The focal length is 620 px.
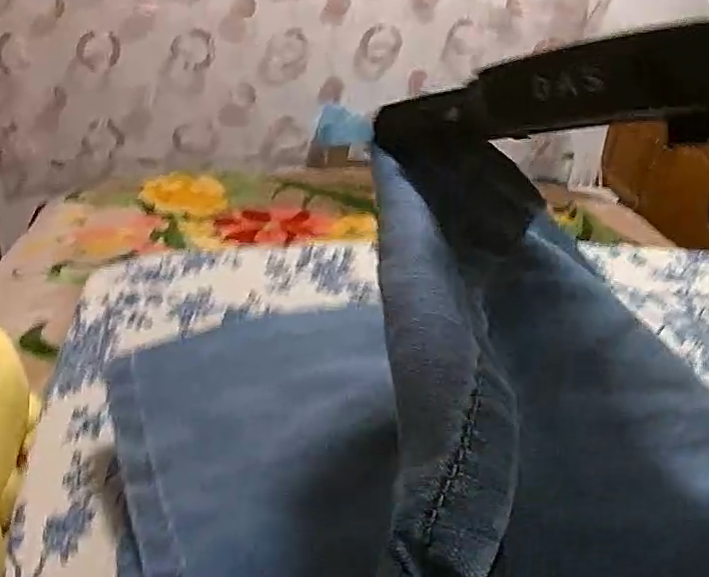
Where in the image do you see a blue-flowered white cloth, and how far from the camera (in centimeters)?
(690,306), 46.1 centimeters

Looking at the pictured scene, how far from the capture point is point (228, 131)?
2.078m

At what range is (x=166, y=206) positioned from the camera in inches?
50.75

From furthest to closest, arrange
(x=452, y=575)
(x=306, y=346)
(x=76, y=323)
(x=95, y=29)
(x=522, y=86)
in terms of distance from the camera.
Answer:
(x=95, y=29), (x=76, y=323), (x=306, y=346), (x=522, y=86), (x=452, y=575)

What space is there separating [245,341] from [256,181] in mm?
1222

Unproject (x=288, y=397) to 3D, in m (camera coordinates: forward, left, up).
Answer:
(0.269, 0.030, -0.047)

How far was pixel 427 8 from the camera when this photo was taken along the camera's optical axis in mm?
1990

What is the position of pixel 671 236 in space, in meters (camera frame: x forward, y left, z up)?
(1.964, -1.103, 0.219)

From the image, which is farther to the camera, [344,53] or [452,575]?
[344,53]

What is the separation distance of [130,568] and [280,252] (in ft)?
0.994

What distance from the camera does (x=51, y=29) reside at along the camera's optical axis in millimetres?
1760

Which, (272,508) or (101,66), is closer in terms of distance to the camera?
(272,508)

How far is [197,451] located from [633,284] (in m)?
0.391

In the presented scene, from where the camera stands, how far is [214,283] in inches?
17.49

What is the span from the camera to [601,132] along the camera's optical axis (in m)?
2.316

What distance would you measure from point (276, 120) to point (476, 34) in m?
0.762

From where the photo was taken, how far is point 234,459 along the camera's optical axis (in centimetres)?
25.1

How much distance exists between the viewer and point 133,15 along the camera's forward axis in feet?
5.950
